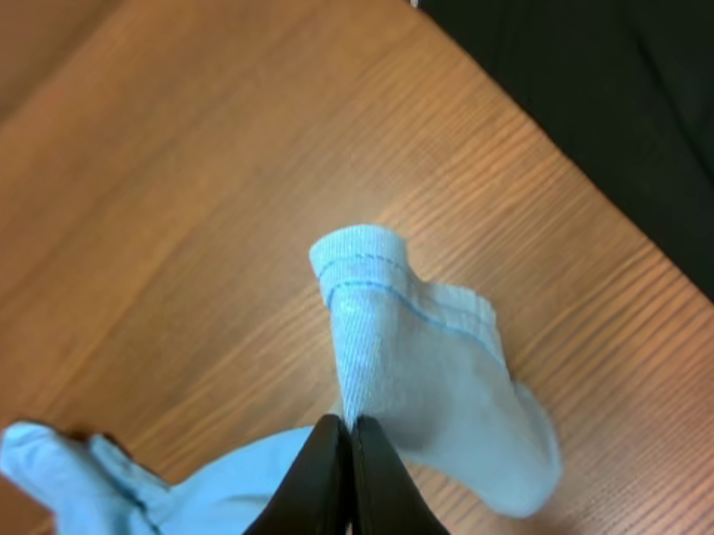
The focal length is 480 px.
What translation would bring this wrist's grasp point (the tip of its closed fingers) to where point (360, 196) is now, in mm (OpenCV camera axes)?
(5, -99, 344)

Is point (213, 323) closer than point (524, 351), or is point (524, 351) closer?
point (524, 351)

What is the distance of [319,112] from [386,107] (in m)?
0.06

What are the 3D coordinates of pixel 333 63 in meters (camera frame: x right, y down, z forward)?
(-0.022, -0.195, 0.457)

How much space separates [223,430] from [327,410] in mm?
100

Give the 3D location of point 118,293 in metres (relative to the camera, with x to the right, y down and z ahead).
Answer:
(-0.237, 0.026, 0.472)

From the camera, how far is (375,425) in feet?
0.29

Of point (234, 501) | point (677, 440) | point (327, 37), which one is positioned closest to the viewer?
point (677, 440)

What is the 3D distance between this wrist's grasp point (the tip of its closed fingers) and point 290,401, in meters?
0.35

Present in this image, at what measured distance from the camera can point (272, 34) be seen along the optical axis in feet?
1.55

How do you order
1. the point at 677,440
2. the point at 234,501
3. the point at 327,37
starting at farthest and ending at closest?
the point at 327,37
the point at 234,501
the point at 677,440

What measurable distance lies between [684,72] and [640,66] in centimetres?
3.3

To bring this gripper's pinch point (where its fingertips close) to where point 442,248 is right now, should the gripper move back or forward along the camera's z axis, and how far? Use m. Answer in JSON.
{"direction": "forward", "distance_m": 0.327}

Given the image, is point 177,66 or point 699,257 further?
point 177,66

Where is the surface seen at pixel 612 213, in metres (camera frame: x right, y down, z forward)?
(0.210, -0.045, 0.400)

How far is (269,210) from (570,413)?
0.31 m

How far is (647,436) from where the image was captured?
0.38 metres

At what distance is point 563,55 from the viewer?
41.5 centimetres

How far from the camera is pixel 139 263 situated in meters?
0.47

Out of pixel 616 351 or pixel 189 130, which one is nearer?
pixel 616 351

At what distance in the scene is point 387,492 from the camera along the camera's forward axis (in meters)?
0.06

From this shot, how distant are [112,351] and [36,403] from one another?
0.328 ft

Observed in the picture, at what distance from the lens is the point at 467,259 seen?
417 millimetres

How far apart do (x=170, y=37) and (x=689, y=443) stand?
59.6cm

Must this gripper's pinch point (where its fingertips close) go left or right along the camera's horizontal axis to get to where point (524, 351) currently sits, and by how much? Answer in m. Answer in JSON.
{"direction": "right", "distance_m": 0.140}

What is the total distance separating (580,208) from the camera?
1.327ft

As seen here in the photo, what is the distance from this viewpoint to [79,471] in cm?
44.0
